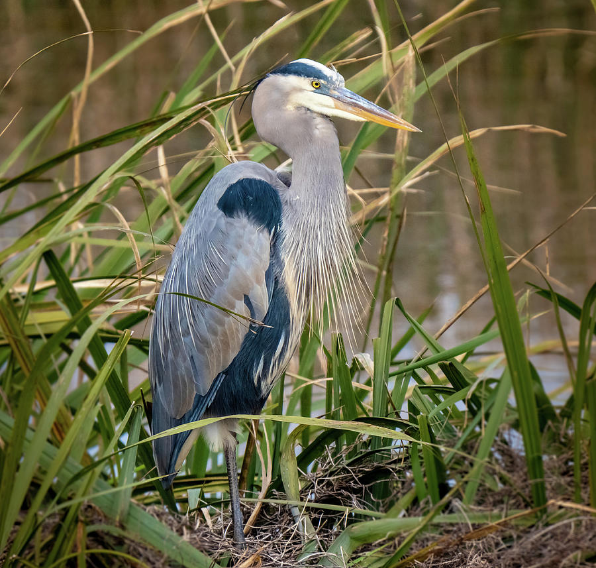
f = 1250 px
Tell me the width of the green grass blade at (510, 328) in the real world. (in m) 0.03 metres
Depth estimate for the green grass blade at (510, 328), please. (in m) 1.76 metres
How long do you think the green grass blade at (510, 328) is, in m? 0.56 metres
